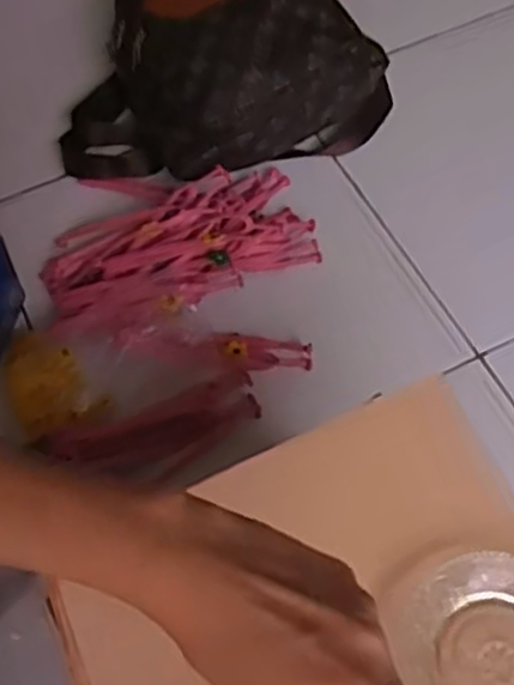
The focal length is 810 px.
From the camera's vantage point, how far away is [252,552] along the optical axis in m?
0.32

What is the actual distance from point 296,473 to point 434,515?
0.09 meters

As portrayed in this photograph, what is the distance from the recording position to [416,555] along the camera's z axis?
507 mm

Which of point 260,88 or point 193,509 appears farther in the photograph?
point 260,88

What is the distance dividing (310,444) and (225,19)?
0.47 m

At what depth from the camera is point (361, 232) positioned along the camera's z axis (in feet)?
2.92

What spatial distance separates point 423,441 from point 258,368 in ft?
0.97

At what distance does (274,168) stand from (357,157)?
100mm

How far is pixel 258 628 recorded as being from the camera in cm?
31.1

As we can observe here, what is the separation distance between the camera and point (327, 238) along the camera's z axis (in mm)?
880

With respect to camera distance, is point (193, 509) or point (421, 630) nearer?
point (193, 509)

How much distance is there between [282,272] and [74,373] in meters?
0.24

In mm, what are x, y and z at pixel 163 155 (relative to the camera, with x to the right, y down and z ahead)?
(-103, -208, 869)

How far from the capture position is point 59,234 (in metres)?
0.84

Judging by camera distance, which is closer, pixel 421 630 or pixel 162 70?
pixel 421 630

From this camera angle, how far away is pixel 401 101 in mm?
936

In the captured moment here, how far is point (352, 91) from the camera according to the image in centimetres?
85.2

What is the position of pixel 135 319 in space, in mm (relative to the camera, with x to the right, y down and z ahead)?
(-119, -24, 782)

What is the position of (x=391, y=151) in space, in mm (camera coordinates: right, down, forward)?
(152, -221, 926)

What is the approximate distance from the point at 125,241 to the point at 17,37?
1.463 ft

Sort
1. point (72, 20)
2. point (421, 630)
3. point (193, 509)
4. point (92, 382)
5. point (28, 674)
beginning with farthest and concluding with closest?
1. point (72, 20)
2. point (92, 382)
3. point (28, 674)
4. point (421, 630)
5. point (193, 509)

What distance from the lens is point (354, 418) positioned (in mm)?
536

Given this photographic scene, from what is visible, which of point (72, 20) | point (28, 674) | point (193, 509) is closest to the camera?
point (193, 509)
